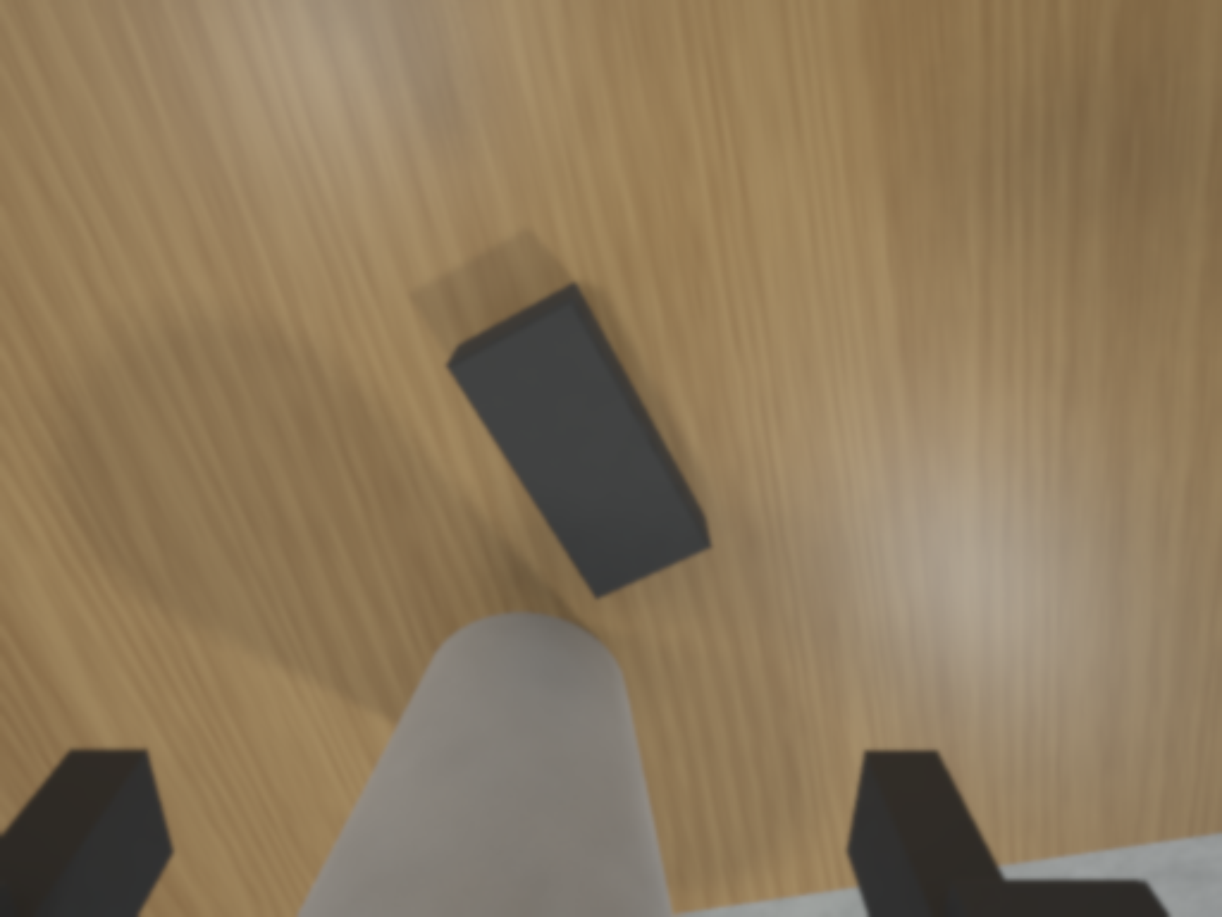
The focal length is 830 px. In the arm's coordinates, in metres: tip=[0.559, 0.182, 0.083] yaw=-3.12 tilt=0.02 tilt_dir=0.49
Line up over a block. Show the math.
Block: pixel (581, 442)
Going straight down, the gripper lands at: (556, 478)
Error right in the image ≈ 0.006 m
Error up in the image ≈ 0.009 m
Image right, in the arm's axes = (cos(yaw), sin(yaw)) = (cos(-3.12), sin(-3.12)) = (-1.000, -0.022)
Image up, in the arm's axes = (-sin(yaw), cos(yaw)) = (0.022, -1.000)
Move = error right × image right + error up × image up = 0.006 × (-1.000, -0.022) + 0.009 × (0.022, -1.000) = (-0.006, -0.009) m
New position = tip + move = (0.559, 0.182) + (-0.006, -0.009) = (0.553, 0.173) m
Length of the move = √((-0.006)² + (-0.009)²) = 0.011 m
Lined up before moving (within 0.02 m)? 0.011 < 0.02, so yes
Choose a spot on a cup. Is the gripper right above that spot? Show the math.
Cup: pixel (504, 789)
Going straight down, the gripper lands at: (556, 478)
Error right in the image ≈ -0.008 m
Error up in the image ≈ -0.043 m
Image right, in the arm's axes = (cos(yaw), sin(yaw)) = (cos(-3.12), sin(-3.12)) = (-1.000, -0.022)
Image up, in the arm's axes = (-sin(yaw), cos(yaw)) = (0.022, -1.000)
Move = error right × image right + error up × image up = -0.008 × (-1.000, -0.022) + (-0.043) × (0.022, -1.000) = (0.007, 0.043) m
New position = tip + move = (0.559, 0.182) + (0.007, 0.043) = (0.566, 0.225) m
Length of the move = √(0.007² + 0.043²) = 0.044 m
Lined up (within 0.02 m)? 0.044 ≥ 0.02, so no
